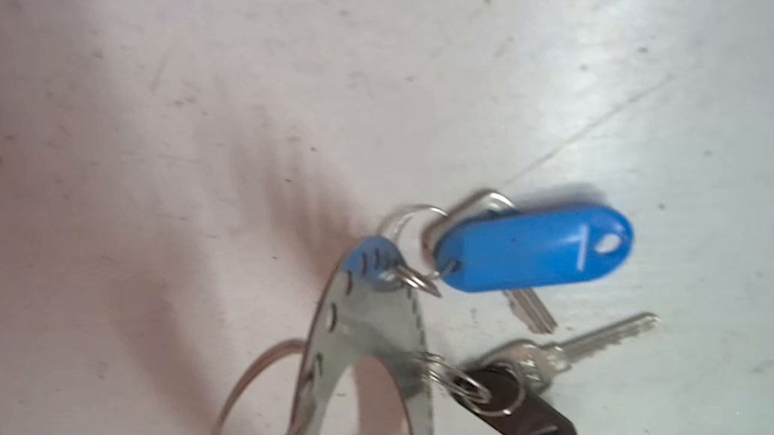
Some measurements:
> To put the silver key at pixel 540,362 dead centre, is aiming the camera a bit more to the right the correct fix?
yes
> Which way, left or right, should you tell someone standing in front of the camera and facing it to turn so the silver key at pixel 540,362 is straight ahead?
left
